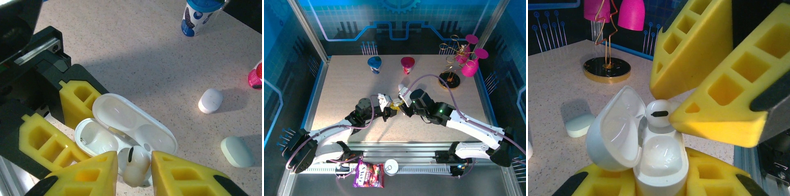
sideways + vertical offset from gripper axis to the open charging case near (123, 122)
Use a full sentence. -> Pointing the fingers straight at the open charging case near (123, 122) calls for a shift of 0.6cm left and 1.5cm up.
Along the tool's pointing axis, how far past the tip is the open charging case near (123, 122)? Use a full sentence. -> Counting only the direction the gripper points, the open charging case near (123, 122) is ahead of the jaw tips by 1.4cm.
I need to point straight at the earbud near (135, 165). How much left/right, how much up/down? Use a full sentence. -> For the TCP to aim directly at the earbud near (135, 165), the required in-plane correction is 0.1cm right and 0.7cm down.
